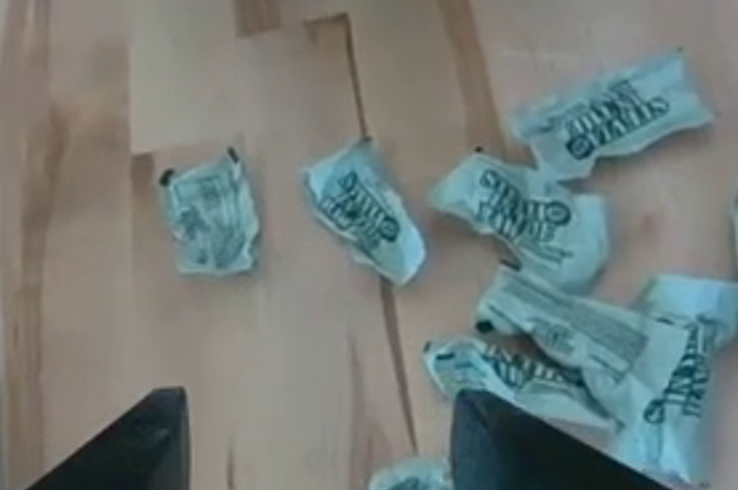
Input: How long does the green packet near (547, 219) measure from end to end in m? Digits only.
Output: 0.05
Input: In this picture, how far from the camera is the green packet near (547, 219) in m? Digits only.
Output: 0.26
